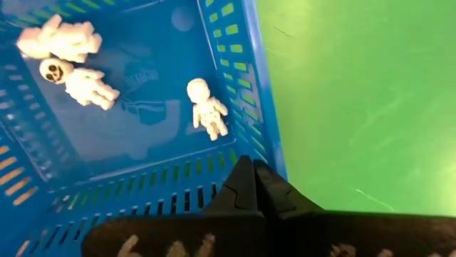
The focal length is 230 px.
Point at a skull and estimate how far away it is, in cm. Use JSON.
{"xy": [55, 68], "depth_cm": 14.2}
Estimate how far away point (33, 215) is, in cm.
16.2
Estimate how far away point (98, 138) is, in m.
0.169
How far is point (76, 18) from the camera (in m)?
0.140
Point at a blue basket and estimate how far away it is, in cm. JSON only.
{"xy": [97, 164], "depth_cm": 17.6}
